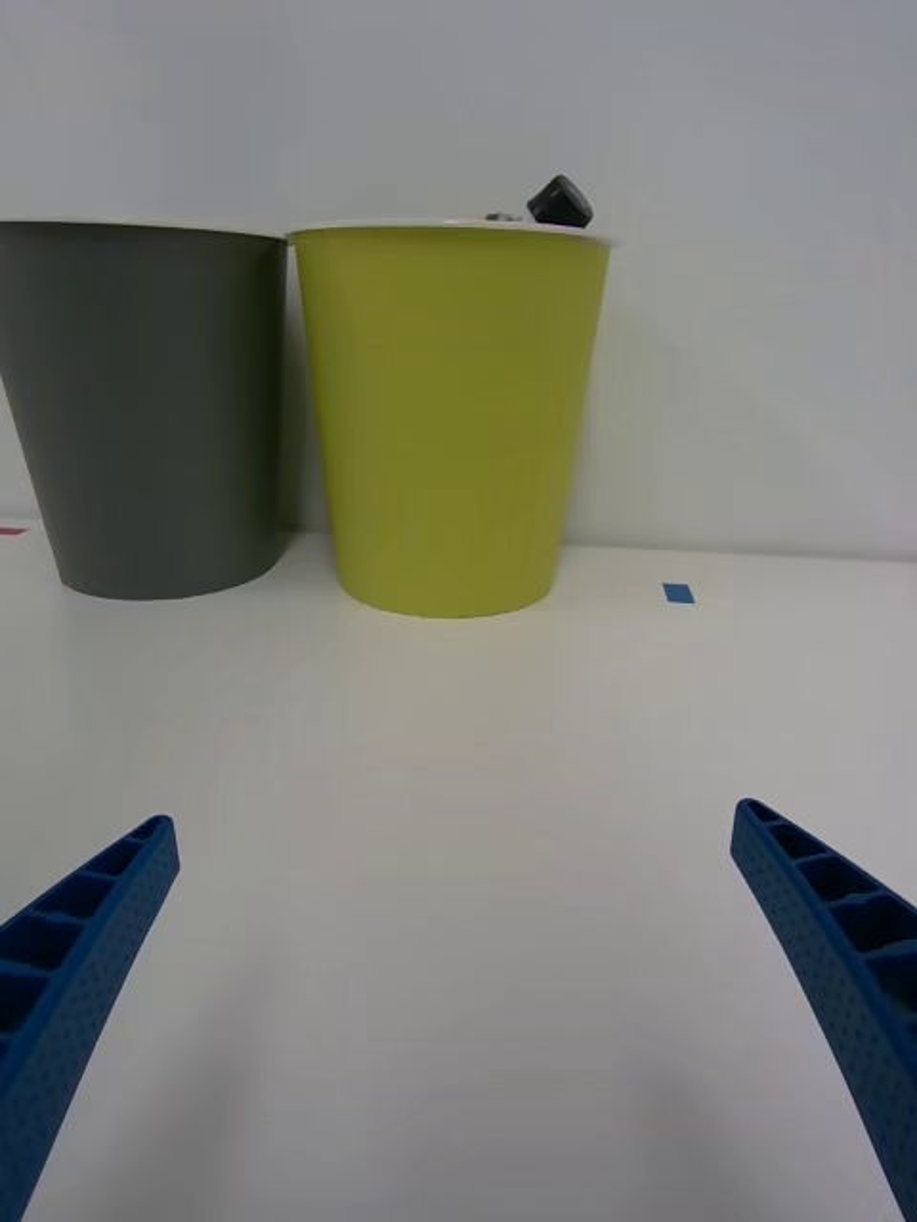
If I'm looking through this camera, how far away is the black cap? [cm] Number only.
40
